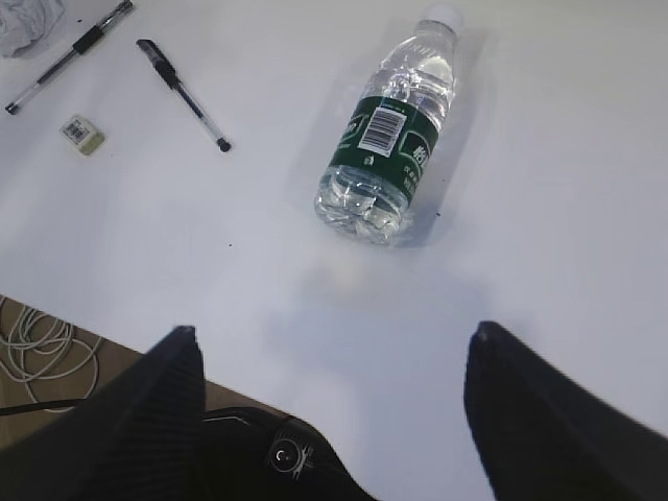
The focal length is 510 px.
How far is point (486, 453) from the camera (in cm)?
10.6
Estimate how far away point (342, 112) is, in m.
0.41
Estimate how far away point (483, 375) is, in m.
0.11
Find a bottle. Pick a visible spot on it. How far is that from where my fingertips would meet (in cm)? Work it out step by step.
Where the fingertips would meet: at (331, 337), depth ≈ 12.1 cm
Bottle: at (391, 137), depth ≈ 32.1 cm
Ahead = object depth - fingertip depth = 32.1 - 12.1 = 20.0 cm
Right of the fingertips ≈ 3.6 cm
Down from the fingertips ≈ -8.4 cm
Distance = √(ahead² + right² + down²) = √(20.0² + 3.6² + (-8.4)²) = 22.0 cm
